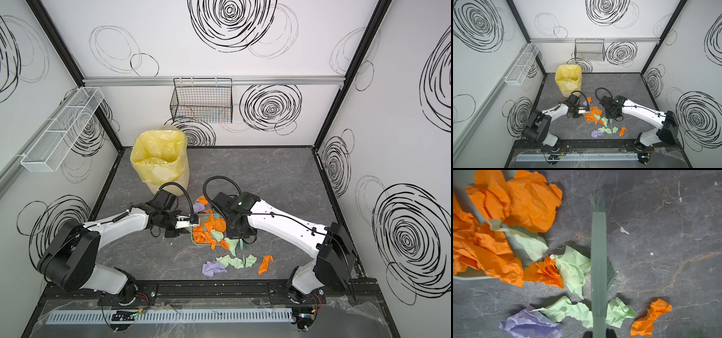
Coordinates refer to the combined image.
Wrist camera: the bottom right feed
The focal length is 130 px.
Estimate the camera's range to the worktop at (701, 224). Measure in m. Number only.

0.182

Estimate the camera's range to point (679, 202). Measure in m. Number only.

0.176

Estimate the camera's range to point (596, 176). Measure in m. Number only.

0.174

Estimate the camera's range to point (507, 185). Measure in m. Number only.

0.168

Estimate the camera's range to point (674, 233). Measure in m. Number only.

0.186

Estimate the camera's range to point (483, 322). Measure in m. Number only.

0.237

